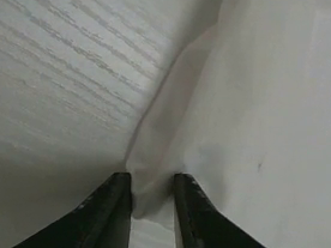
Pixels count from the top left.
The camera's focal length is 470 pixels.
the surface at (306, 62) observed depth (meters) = 0.184
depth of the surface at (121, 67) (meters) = 0.147
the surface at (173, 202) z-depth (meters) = 0.161
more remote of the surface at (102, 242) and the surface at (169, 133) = surface at (169, 133)
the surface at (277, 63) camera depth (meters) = 0.176
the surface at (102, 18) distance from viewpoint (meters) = 0.140
